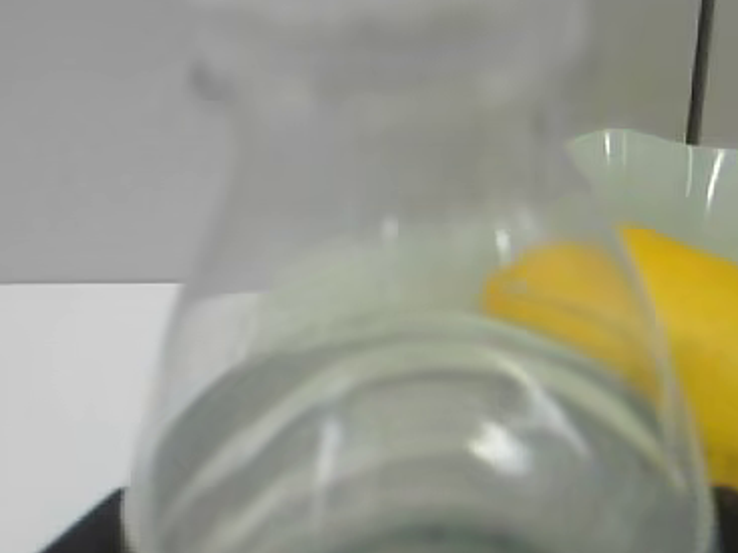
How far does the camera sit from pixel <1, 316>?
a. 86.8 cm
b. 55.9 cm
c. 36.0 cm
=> c
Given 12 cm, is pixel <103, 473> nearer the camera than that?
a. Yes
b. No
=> b
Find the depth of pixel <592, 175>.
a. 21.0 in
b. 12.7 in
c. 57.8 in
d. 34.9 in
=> b
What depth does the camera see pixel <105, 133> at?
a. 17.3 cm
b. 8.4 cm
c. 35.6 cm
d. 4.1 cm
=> c
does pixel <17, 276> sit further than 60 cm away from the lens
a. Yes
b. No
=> b
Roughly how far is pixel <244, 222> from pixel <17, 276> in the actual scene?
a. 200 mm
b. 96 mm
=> b
